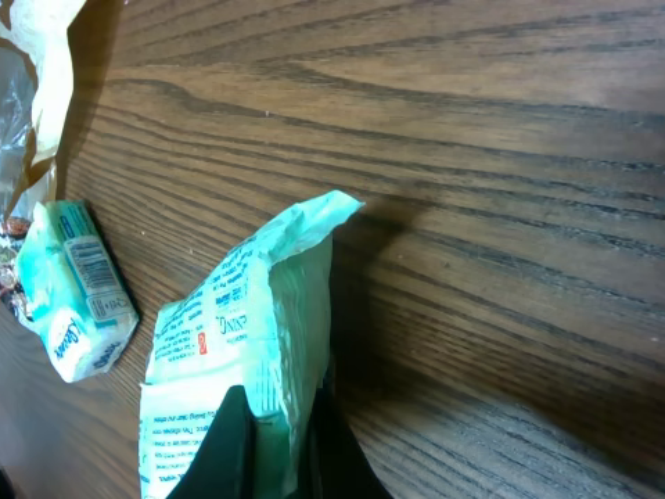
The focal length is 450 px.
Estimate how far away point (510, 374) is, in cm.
9.6
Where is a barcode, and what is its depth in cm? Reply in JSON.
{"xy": [86, 251], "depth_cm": 20.8}
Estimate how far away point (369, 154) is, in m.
0.113
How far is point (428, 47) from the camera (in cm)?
10.0
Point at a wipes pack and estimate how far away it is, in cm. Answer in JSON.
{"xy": [81, 307], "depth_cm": 19.2}
